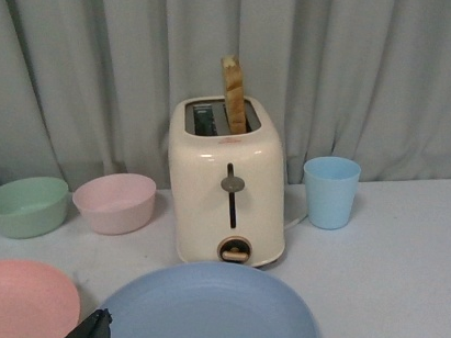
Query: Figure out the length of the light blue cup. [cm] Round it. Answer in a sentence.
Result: The length of the light blue cup is about 11 centimetres.
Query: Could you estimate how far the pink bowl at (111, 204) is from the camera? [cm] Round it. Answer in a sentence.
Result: Relative to the camera, the pink bowl at (111, 204) sits at a depth of 68 centimetres.
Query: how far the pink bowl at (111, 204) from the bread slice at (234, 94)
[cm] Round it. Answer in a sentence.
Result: The straight-line distance between the pink bowl at (111, 204) and the bread slice at (234, 94) is 29 centimetres.
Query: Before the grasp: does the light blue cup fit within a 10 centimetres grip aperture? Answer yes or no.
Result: yes
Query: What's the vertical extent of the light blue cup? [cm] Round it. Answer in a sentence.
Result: The light blue cup stands 8 centimetres high.
